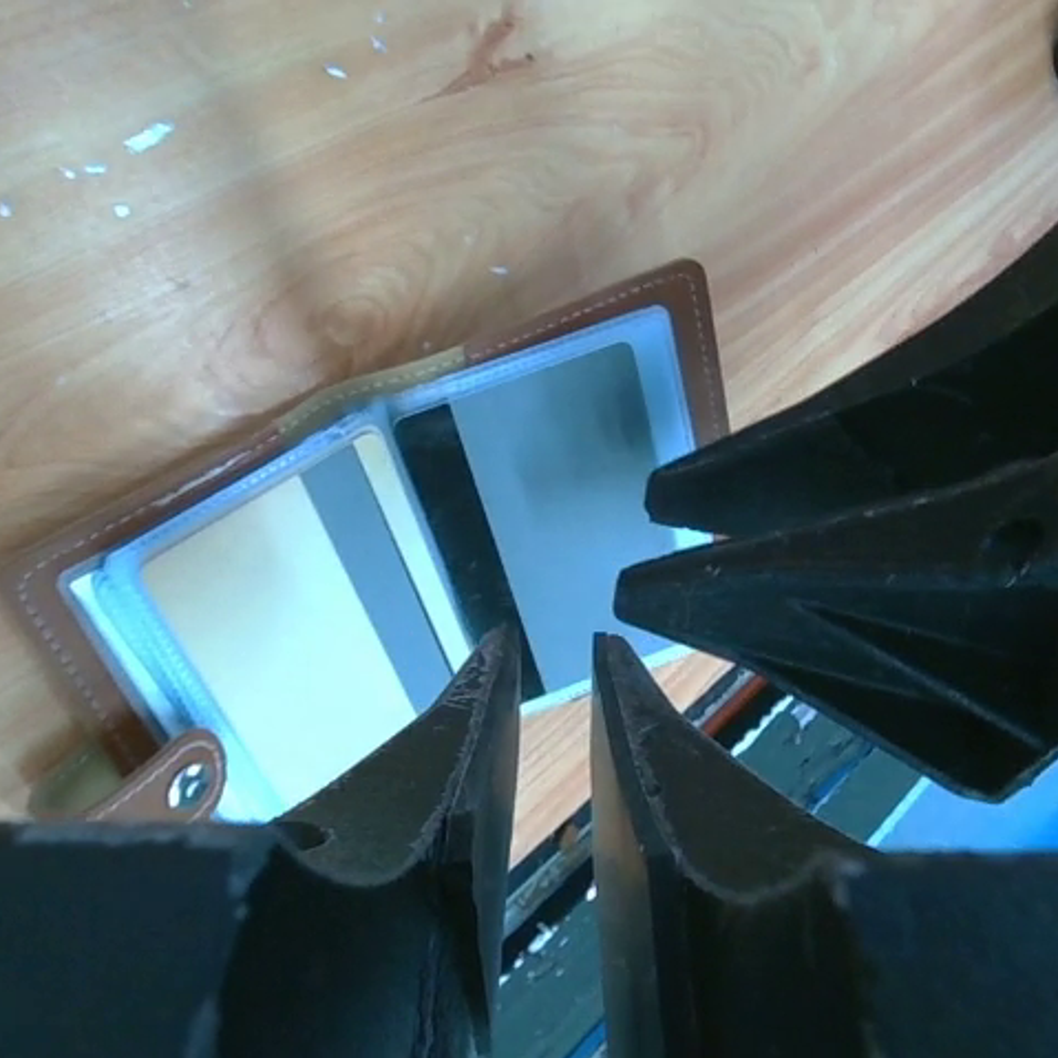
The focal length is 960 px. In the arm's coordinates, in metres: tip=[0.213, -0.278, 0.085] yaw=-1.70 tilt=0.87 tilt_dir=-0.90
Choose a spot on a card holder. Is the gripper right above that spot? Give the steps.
Card holder: pixel (261, 606)
Going straight down, the gripper lands at: (340, 539)
Offset right in the picture ≈ -0.019 m
Offset up in the picture ≈ -0.012 m
Picture right, in the arm's axes = (cos(yaw), sin(yaw)) = (cos(-1.70), sin(-1.70)) = (-0.129, -0.992)
Picture up, in the arm's axes = (-sin(yaw), cos(yaw)) = (0.992, -0.129)
Move = offset right × picture right + offset up × picture up = -0.019 × (-0.129, -0.992) + (-0.012) × (0.992, -0.129) = (-0.009, 0.020) m
Goal = tip + move = (0.213, -0.278) + (-0.009, 0.020) = (0.204, -0.258) m
Distance to move = √((-0.009)² + 0.020²) = 0.022 m
Lined up (within 0.02 m)? 0.022 ≥ 0.02, so no
